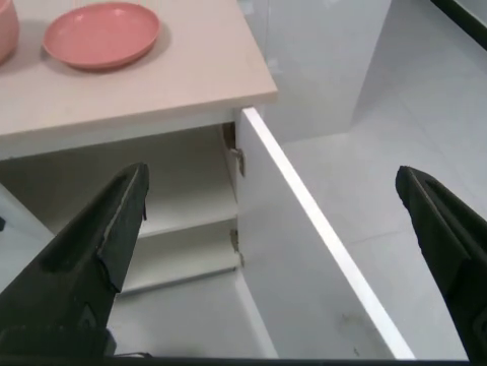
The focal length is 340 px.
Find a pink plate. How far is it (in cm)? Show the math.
Pixel: (103, 35)
Opposite edges: (45, 35), (157, 35)
Span in pixels = 157 − 45 = 112 px
Real span ≈ 16.6 cm
Distance from the camera = focal length × real span / span in pixels = 340 × 16.6 / 112 = 50.4 cm
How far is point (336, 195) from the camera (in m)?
1.26
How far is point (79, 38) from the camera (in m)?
0.51
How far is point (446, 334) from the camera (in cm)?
101.7
